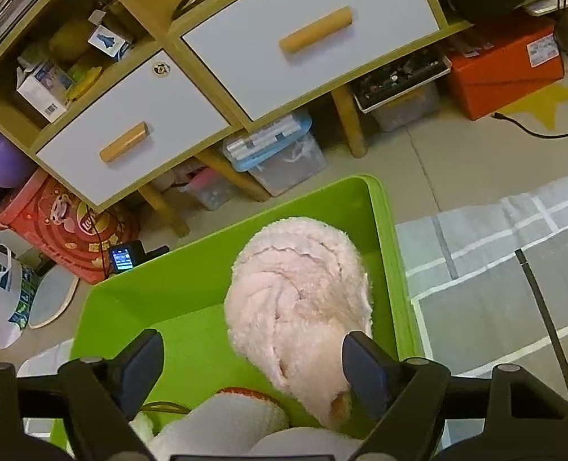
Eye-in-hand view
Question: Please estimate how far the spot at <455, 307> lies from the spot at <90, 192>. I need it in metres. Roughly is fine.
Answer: 0.80 metres.

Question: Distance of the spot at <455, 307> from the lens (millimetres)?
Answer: 226 millimetres.

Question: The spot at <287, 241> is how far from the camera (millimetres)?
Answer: 233 millimetres.

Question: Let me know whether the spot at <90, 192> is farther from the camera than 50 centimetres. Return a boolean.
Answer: True

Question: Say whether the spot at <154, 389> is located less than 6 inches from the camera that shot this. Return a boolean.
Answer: False

